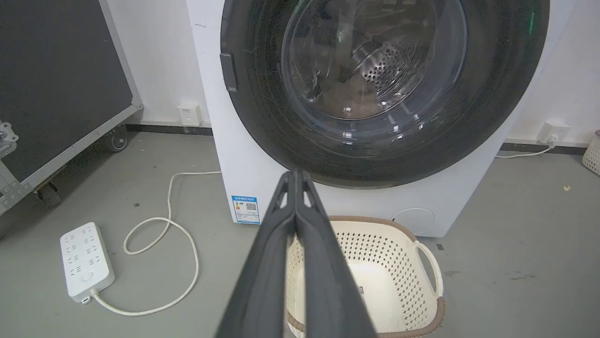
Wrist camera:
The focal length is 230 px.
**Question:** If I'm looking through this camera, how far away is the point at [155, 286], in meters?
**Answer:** The range from the camera to the point at [155, 286] is 0.567 m.

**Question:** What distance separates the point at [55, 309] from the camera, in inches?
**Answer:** The point at [55, 309] has a depth from the camera of 20.1 in.

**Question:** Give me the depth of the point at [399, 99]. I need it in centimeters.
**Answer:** Relative to the camera, the point at [399, 99] sits at a depth of 46.1 cm.

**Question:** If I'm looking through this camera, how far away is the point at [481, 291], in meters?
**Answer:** Measured from the camera, the point at [481, 291] is 0.559 m away.

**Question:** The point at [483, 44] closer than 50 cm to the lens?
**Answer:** Yes

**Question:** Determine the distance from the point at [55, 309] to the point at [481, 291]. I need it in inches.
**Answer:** As the crow flies, the point at [55, 309] to the point at [481, 291] is 41.6 in.

